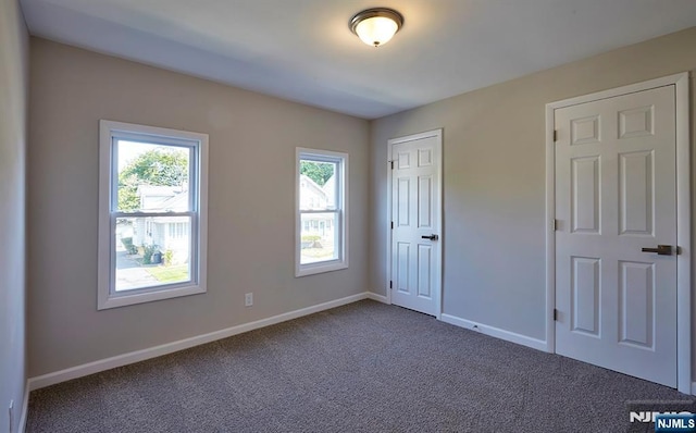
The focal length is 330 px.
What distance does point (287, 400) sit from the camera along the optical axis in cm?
228

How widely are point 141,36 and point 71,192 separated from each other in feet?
4.22

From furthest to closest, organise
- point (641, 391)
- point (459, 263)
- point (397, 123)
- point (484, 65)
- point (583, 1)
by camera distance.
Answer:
point (397, 123)
point (459, 263)
point (484, 65)
point (641, 391)
point (583, 1)

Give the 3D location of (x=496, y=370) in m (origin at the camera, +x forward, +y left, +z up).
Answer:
(2.70, -1.20, -1.24)

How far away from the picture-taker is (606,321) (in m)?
2.71

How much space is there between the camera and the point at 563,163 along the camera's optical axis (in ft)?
9.59

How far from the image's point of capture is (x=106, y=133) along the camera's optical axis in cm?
268

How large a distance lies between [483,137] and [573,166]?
2.96 feet

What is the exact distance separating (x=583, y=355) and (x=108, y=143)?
170 inches

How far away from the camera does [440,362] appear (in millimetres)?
2834

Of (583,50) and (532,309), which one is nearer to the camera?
(583,50)

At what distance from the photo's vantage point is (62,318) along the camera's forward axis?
2.52 m

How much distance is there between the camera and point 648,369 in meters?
2.51

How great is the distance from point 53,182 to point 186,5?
5.37 ft

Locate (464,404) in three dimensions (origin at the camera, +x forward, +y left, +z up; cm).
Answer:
(224, -79, -126)

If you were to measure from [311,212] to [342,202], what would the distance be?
501 mm

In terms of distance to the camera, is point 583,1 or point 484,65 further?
point 484,65

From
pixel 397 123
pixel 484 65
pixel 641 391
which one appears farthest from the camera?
pixel 397 123

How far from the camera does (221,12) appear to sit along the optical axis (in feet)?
6.99

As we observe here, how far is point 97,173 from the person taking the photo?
2652 millimetres

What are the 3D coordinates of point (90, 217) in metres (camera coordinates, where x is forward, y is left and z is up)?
(2.63, 2.03, 0.00)

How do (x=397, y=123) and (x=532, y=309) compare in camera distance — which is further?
(x=397, y=123)

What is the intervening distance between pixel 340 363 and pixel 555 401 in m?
1.56
